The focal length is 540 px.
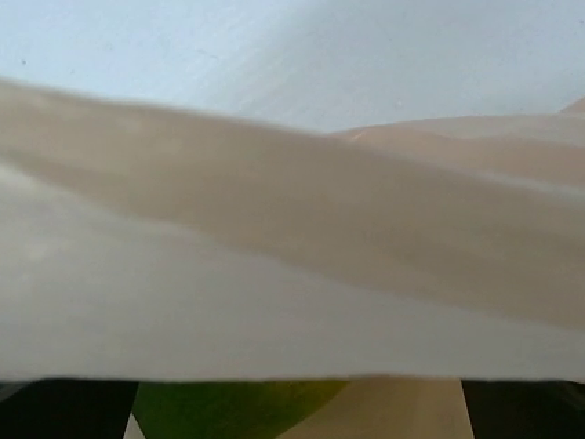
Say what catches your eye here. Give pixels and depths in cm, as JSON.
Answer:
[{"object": "plastic bag", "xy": [341, 262], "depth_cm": 19.1}, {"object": "mango", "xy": [222, 421], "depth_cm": 17.1}]

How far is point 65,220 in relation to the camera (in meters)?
0.193

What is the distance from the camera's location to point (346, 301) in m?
0.188

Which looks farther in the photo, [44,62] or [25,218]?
[44,62]

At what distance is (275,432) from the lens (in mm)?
174

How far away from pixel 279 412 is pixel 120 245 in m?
0.079

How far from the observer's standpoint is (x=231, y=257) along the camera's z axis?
191 mm

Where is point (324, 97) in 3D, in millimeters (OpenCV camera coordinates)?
(12, -44, 199)

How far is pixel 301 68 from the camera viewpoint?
204mm

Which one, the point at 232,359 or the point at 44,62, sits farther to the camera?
the point at 44,62

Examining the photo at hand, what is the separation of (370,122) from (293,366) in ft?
0.295

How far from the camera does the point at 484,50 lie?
18.5 cm

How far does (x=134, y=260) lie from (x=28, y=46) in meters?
0.120

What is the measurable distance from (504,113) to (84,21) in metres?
0.175

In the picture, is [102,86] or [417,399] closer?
[417,399]

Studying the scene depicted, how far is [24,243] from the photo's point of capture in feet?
0.624

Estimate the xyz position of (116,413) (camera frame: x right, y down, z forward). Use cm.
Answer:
(-4.2, 4.7, 12.9)

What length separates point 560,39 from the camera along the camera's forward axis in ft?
0.583
